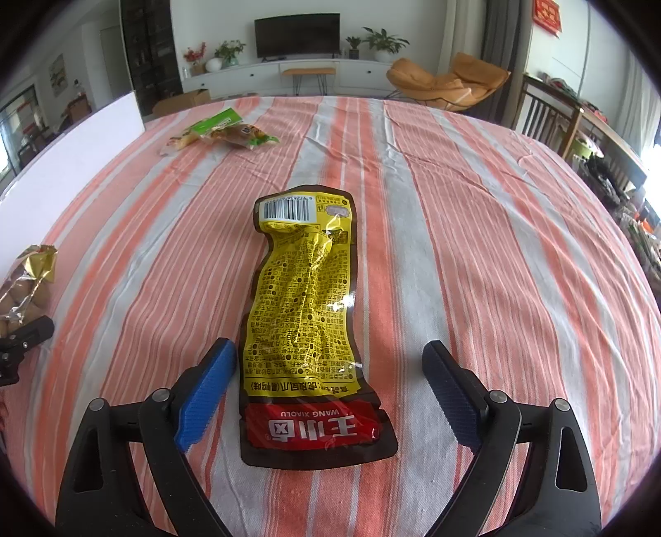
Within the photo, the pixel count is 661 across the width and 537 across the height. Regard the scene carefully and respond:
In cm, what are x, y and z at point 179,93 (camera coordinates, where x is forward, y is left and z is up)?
(207.9, 176.9, 214.7)

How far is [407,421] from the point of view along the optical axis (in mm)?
97

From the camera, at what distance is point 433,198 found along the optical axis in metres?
0.19

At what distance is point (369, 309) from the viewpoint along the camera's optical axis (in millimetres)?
132

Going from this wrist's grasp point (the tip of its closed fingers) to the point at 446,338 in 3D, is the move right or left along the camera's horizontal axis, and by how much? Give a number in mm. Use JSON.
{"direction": "right", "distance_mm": 61}

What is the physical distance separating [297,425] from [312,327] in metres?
0.04

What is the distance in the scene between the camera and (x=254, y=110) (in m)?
0.34

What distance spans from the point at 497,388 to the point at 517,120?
2.40 m

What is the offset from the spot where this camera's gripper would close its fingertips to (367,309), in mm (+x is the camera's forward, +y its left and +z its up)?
(3, -19, 18)

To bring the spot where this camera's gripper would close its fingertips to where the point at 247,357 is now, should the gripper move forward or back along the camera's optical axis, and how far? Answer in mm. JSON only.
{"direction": "back", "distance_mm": 21}

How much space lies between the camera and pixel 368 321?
128 millimetres

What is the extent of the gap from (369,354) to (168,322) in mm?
114

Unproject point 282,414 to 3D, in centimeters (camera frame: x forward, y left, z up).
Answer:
(9.0, 1.8, -5.6)

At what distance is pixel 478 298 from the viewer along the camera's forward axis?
135 millimetres

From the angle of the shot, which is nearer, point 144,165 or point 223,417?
point 223,417

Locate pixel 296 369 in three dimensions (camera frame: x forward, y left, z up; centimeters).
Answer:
(9.7, 1.3, -3.8)

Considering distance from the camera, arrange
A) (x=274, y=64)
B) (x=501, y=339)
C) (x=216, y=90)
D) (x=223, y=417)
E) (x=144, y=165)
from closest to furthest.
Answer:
(x=223, y=417) → (x=501, y=339) → (x=144, y=165) → (x=274, y=64) → (x=216, y=90)

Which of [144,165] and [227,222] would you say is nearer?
[227,222]

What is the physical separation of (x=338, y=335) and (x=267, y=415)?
4.9 cm

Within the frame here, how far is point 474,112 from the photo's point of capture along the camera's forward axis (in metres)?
1.66

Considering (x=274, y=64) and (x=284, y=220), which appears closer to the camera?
(x=284, y=220)

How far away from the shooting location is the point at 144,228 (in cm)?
17.8

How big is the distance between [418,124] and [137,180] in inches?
15.28

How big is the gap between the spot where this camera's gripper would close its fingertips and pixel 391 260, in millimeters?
63

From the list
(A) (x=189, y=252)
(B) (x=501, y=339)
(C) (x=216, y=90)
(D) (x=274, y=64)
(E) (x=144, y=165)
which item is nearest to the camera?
(B) (x=501, y=339)

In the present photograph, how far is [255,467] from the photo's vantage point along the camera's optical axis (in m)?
0.08
